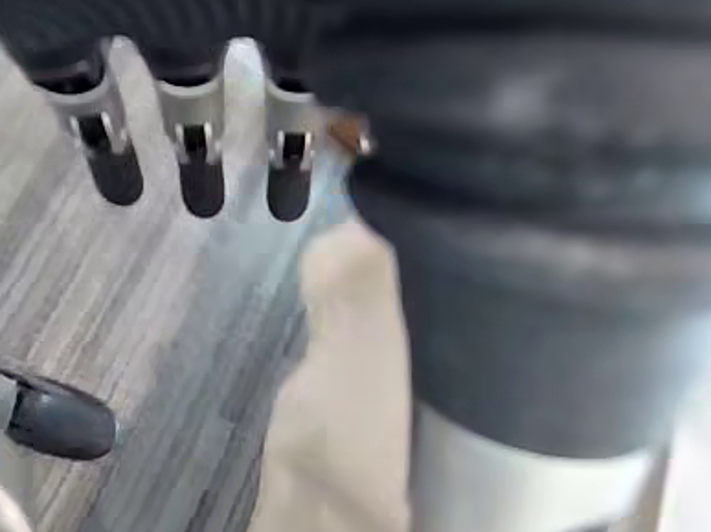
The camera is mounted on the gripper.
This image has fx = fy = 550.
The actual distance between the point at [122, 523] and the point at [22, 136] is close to 403 mm.
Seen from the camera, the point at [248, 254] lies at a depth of 631 mm.
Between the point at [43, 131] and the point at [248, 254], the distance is 255 mm.
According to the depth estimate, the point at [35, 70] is 109 mm from the camera.
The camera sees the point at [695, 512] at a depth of 142 mm.
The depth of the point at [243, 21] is 69 mm.
